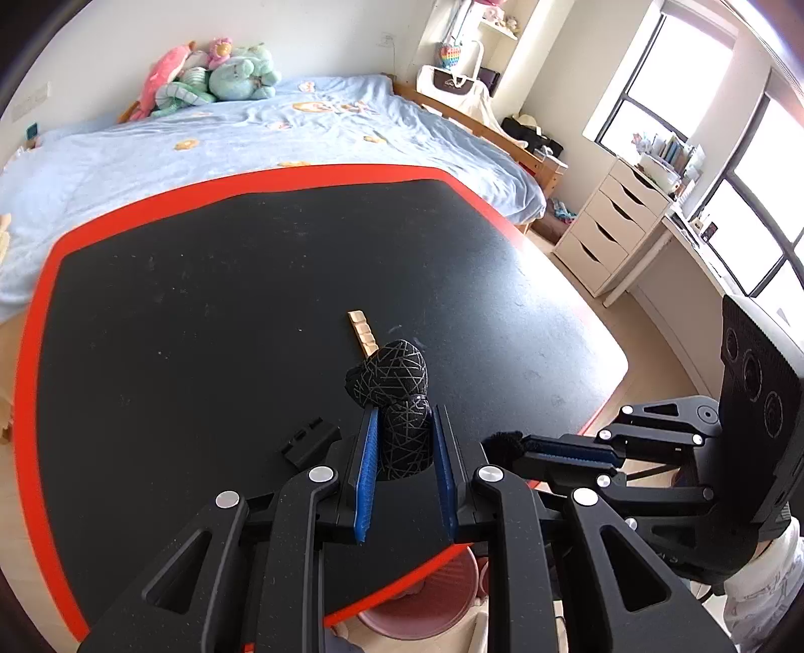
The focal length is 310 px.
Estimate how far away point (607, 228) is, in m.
1.197
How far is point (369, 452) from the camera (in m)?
0.092
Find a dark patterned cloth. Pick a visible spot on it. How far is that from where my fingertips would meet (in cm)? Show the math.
Where the fingertips would meet: at (405, 421), depth: about 13.1 cm
Dark patterned cloth: at (392, 379), depth: about 11.9 cm
Forward = object depth - fingertip depth = 11.9 - 13.1 = -1.2 cm
Right of the fingertips: about -0.5 cm
Down from the fingertips: about -1.9 cm
Distance = sqrt(forward^2 + right^2 + down^2) = sqrt((-1.2)^2 + (-0.5)^2 + (-1.9)^2) = 2.3 cm
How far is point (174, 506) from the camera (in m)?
0.143
